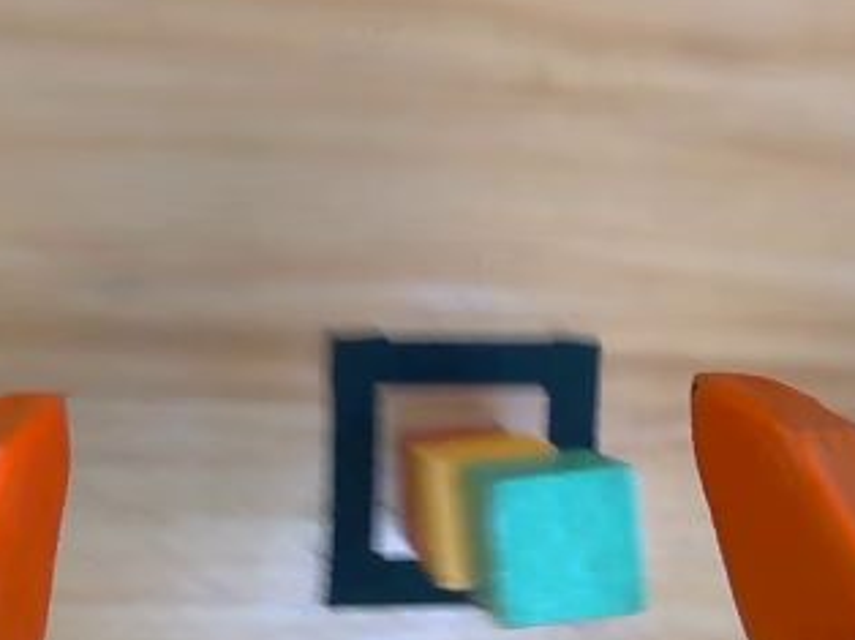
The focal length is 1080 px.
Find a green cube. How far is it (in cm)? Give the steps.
Pixel: (556, 518)
Edge pixels: (475, 548), (637, 528)
Apparent size = √((637 − 475)² + (548 − 528)²) = 163 px
True size ≈ 4.6 cm
Distance = focal length × true size / apparent size = 1080 × 4.6 / 163 = 30.5 cm
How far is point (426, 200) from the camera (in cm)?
37.2
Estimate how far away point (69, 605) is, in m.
0.38
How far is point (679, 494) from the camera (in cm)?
38.1
